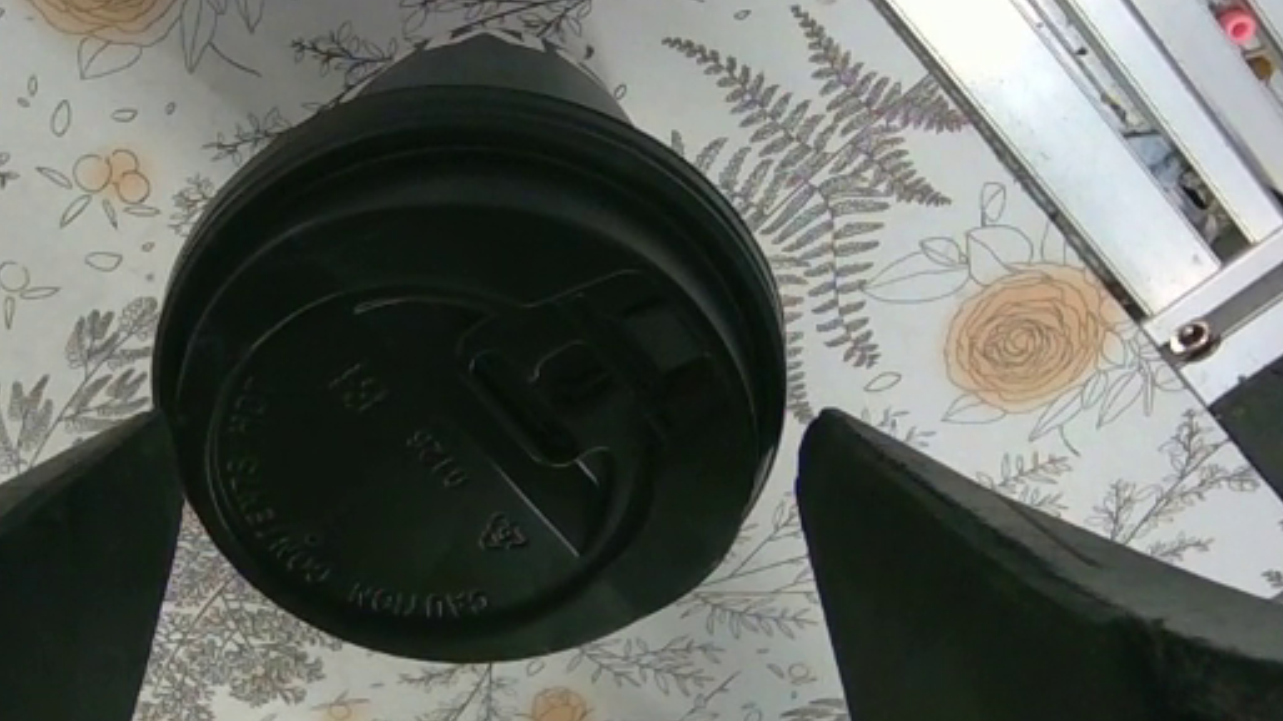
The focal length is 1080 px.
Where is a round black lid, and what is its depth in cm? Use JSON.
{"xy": [470, 333], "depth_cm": 13.6}
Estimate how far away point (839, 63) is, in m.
0.240
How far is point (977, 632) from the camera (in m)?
0.094
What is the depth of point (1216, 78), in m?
0.287
